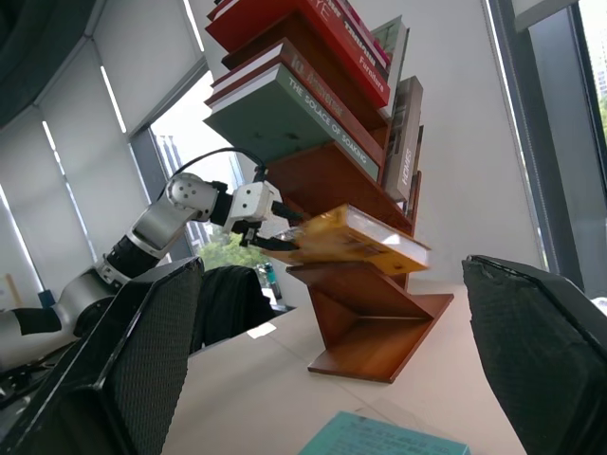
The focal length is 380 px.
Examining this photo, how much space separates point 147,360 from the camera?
0.07 m

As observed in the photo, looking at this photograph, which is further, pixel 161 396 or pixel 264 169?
pixel 264 169

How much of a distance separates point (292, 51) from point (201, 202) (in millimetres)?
226

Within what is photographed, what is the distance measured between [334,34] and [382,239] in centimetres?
27.9

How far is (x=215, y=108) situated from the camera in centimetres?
51.9

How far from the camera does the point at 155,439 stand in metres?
0.07

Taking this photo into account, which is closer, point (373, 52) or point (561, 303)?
point (561, 303)

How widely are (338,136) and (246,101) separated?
0.430 ft

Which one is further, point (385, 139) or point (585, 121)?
point (585, 121)

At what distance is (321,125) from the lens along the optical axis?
1.617ft

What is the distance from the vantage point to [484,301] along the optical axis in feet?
0.29

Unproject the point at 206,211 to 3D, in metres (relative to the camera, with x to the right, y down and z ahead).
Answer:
(-0.126, -0.021, 0.512)

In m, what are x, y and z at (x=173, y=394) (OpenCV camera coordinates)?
(-0.026, 0.035, 0.078)

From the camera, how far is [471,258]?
0.325ft

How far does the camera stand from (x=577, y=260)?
29.09 inches

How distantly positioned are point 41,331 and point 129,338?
0.49m

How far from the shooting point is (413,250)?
529 mm

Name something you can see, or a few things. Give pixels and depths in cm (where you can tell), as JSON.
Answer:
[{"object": "bookshelf", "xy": [364, 314]}, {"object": "book", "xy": [353, 242], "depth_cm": 49.8}]
